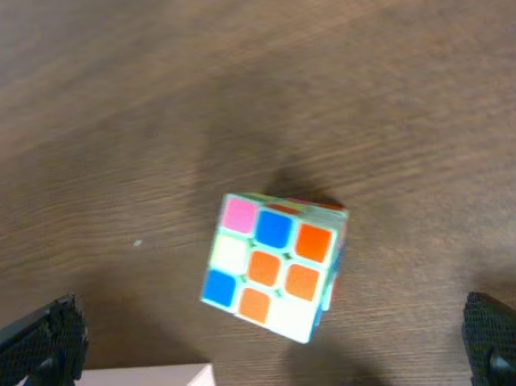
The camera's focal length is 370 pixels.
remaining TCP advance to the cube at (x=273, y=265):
7 cm.
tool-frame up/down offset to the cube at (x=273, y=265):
Down 4 cm.
